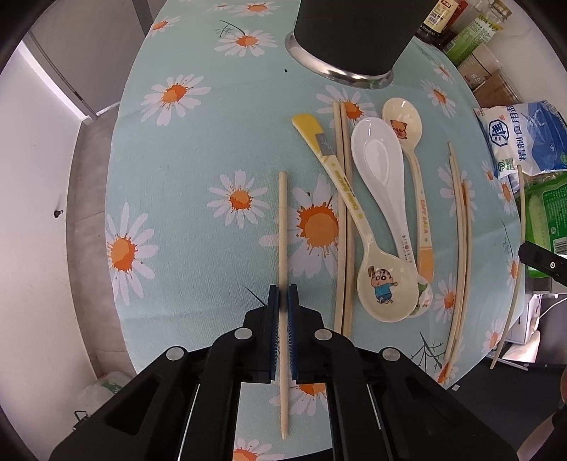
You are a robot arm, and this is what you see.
<question>Distance from camera to the spot at (456,234) minus distance to the spot at (295,335): what is it in m?</question>
<answer>About 0.072m</answer>
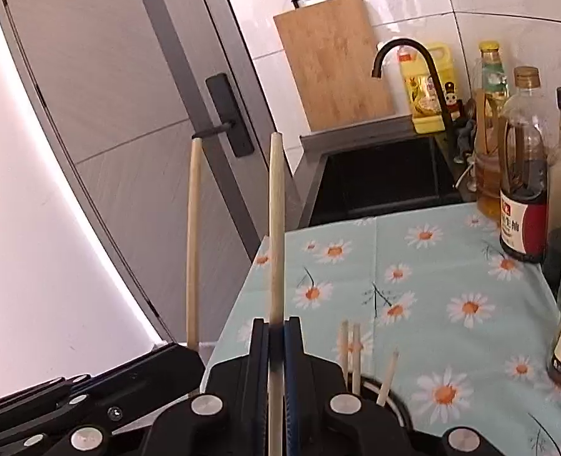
<question>Distance from camera to the spot at (65,218) minus distance to the spot at (446,3): what is it in m?</question>
<answer>About 0.620m</answer>
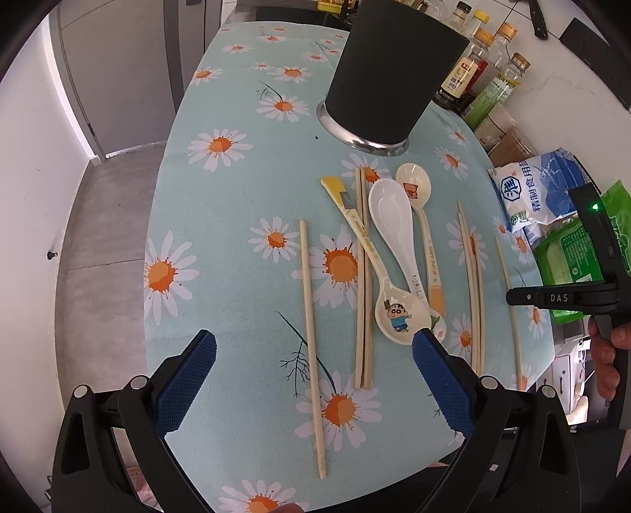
<question>Distance from camera to the spot at (469,205) minus distance to the spot at (419,91): what is it in m?</question>
<answer>About 0.083m</answer>
